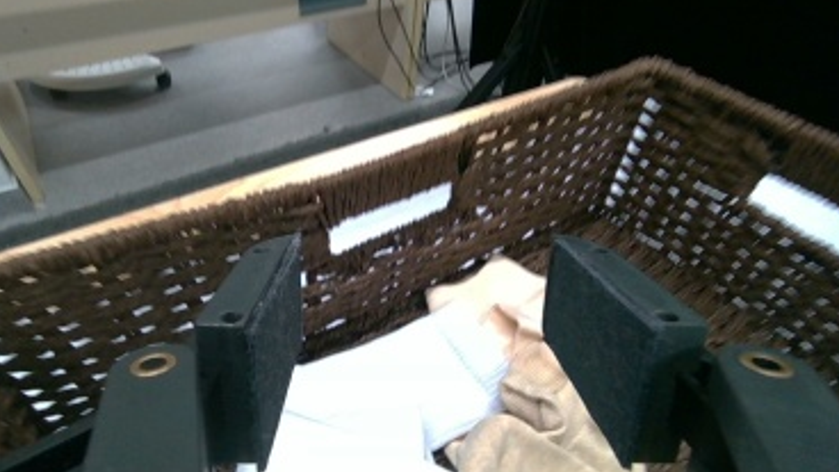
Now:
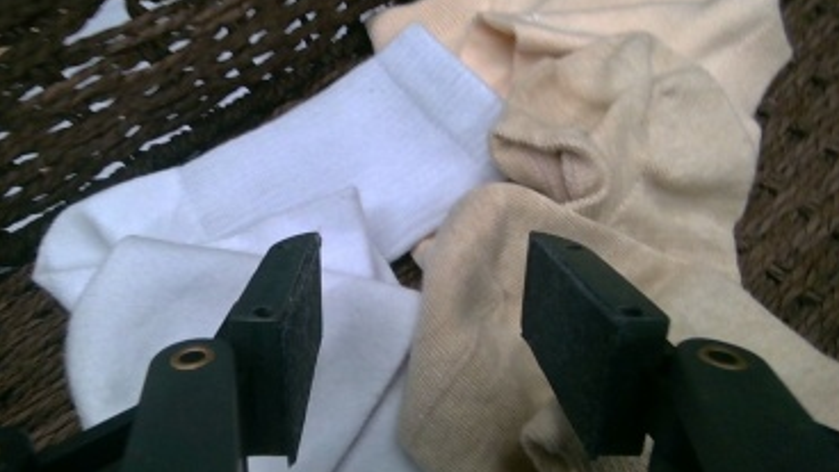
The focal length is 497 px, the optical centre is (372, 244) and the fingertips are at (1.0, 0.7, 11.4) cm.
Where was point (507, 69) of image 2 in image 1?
[511, 340]
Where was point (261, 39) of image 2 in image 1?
[366, 296]
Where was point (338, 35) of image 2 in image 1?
[406, 294]
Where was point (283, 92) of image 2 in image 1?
[368, 325]
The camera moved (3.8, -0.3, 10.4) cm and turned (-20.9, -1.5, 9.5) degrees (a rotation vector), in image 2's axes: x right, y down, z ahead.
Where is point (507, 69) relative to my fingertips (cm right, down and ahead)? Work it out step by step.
Same point in image 1: (511, 340)
Lens distortion: small
Corrected for the turn = (511, 340) rotated by (20.9, 1.5, -9.5) degrees = (525, 132)
Parallax in y = 132 - 69 = 63 px
Pixels from centre = 132 - 244 = -112 px
Depth = (focal length × move down - pixels from centre × move ahead) / parallax = (497 × (-0.3) - (-112) × 10.4) / 63 = (-149.1 - (-1164.8)) / 63 = 1015.7 / 63 = 16.1 cm
Right of the camera = (x - centre x) × depth / focal length = (507 - 372) × 16.1 / 497 = 4.4 cm
Down from the camera = (y - centre y) × depth / focal length = (69 - 244) × 16.1 / 497 = -5.7 cm
From the fingertips = (right, down, depth) - fingertips = (4.4, -5.7, 16.1) - (1.0, 0.7, 11.4) = (3.4, -6.4, 4.7) cm
If I closed now, would that point be between the fingertips? no
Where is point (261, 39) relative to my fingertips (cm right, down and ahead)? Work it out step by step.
Same point in image 1: (366, 296)
Lens distortion: small
Corrected for the turn = (366, 296) rotated by (20.9, 1.5, -9.5) degrees = (373, 112)
Parallax in x = 373 - 261 = 112 px
Pixels from centre = 373 - 372 = 1 px
Depth = (focal length × move right - pixels from centre × move ahead) / parallax = (497 × 3.8 - 1 × 10.4) / 112 = (1888.6 - 10.4) / 112 = 1878.2 / 112 = 16.8 cm
Right of the camera = (x - centre x) × depth / focal length = (261 - 372) × 16.8 / 497 = -3.8 cm
Down from the camera = (y - centre y) × depth / focal length = (39 - 244) × 16.8 / 497 = -6.9 cm
From the fingertips = (right, down, depth) - fingertips = (-3.8, -6.9, 16.8) - (1.0, 0.7, 11.4) = (-4.8, -7.6, 5.4) cm
If I closed now, would that point be between the fingertips? no
